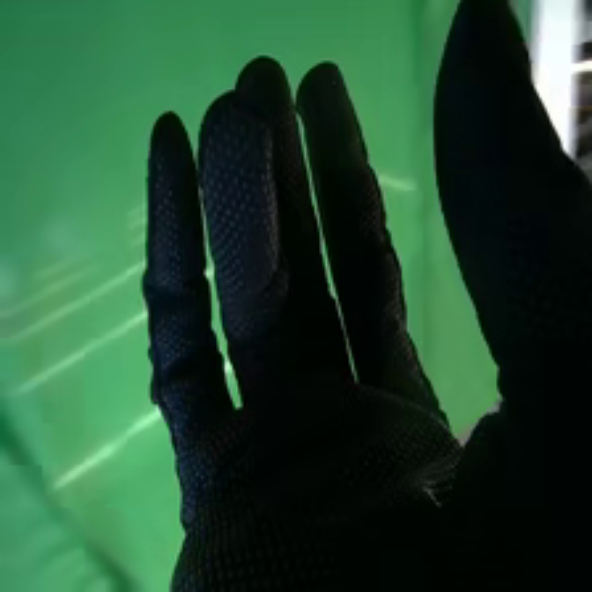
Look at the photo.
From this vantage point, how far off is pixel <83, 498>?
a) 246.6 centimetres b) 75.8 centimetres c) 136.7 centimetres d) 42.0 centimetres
b
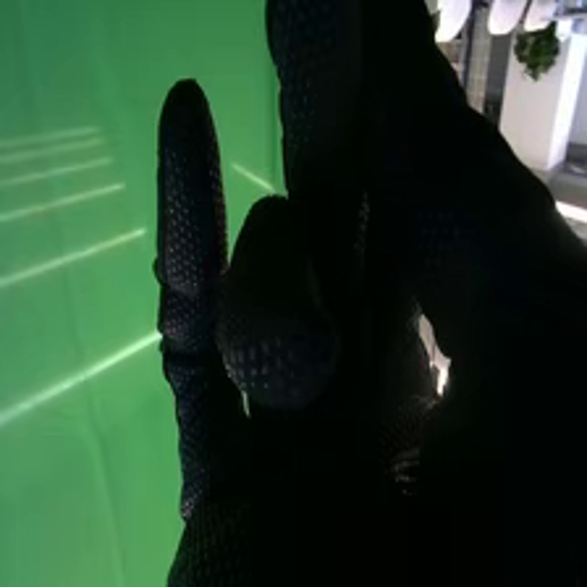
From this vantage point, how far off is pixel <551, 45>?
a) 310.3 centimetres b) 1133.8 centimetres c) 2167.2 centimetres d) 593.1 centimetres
a
